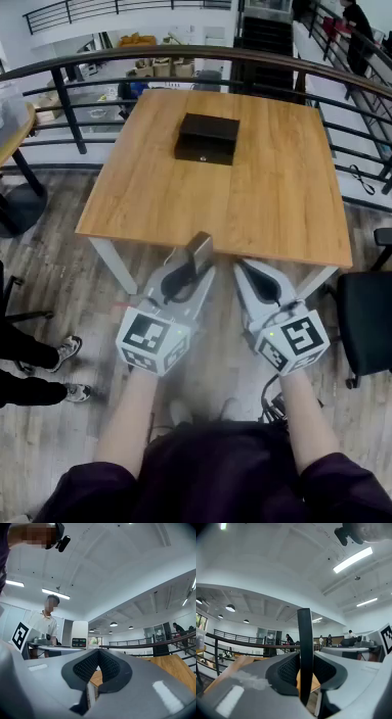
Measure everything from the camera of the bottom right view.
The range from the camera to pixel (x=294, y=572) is one hundred ninety-six centimetres.
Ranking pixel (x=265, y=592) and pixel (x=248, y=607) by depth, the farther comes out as pixel (x=248, y=607).
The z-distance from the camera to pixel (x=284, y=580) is one hundred seventy-one centimetres.
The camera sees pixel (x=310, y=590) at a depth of two hundred fifteen centimetres.
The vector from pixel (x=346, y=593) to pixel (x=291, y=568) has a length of two hundred eighty-four centimetres.
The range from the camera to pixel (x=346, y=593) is two hundred nineteen centimetres.
